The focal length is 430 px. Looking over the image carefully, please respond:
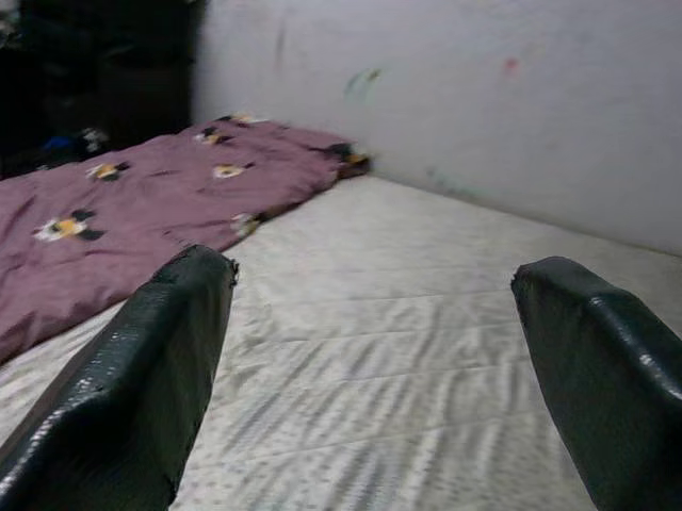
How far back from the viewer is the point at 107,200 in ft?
3.298

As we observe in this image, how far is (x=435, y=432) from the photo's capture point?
0.556 meters

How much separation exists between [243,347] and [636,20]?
3.611 feet

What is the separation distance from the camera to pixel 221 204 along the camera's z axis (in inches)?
40.38

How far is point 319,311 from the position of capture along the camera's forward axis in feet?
2.463

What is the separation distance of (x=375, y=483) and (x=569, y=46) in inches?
42.88

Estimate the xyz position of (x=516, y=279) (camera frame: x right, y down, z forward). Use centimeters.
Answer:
(4.4, 0.7, 10.9)

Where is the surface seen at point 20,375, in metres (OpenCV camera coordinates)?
(-0.414, 0.160, 0.568)

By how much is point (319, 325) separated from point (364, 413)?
0.613 feet

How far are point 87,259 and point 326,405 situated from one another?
525mm

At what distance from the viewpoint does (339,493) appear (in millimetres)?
472

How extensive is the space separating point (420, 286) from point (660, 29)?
79.7cm

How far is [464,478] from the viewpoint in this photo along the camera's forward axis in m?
0.505

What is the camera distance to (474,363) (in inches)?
26.74

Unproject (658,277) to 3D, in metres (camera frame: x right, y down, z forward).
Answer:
(0.719, 0.057, 0.985)

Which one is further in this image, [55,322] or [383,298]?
[383,298]

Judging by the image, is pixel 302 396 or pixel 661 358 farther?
pixel 302 396

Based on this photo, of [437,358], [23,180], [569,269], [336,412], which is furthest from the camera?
[23,180]

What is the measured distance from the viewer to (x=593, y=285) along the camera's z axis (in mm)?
79

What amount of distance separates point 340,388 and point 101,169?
3.090 feet

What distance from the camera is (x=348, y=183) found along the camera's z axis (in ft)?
4.350

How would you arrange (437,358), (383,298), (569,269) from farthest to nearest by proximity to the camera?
(383,298), (437,358), (569,269)

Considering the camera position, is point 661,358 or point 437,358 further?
point 437,358
